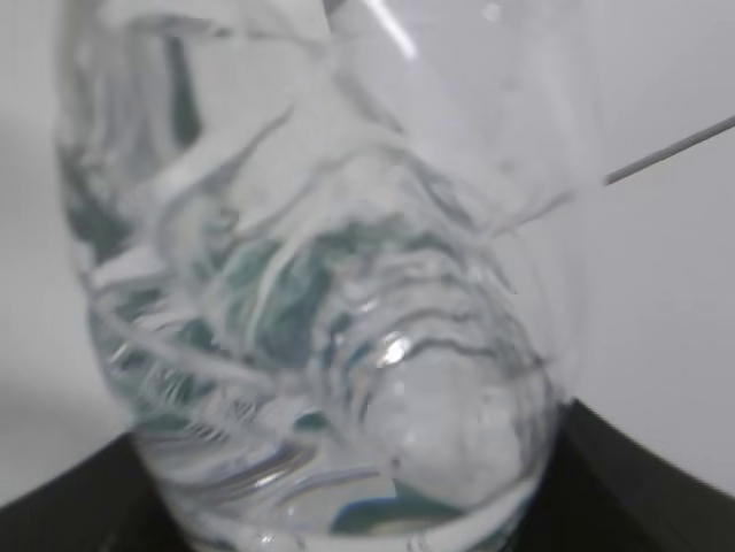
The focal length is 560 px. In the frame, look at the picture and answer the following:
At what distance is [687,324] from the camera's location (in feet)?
0.956

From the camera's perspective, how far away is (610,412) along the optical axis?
1.008 ft

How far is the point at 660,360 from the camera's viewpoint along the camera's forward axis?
0.976 feet

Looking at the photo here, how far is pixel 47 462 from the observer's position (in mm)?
200

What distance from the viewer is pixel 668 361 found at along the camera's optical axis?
297 millimetres

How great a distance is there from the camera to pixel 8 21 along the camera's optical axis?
0.267 m

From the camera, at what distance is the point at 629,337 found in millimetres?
299

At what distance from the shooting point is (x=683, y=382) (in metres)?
0.297

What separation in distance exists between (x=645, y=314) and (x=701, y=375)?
1.65 inches

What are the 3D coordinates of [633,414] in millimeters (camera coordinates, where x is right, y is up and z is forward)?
(142, -86, 307)

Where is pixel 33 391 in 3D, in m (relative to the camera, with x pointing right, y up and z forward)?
(-0.121, -0.049, 0.205)

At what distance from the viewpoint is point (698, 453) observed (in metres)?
0.305

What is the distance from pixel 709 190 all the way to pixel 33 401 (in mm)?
307

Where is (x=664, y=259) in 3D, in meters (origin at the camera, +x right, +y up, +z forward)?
(0.150, -0.002, 0.288)
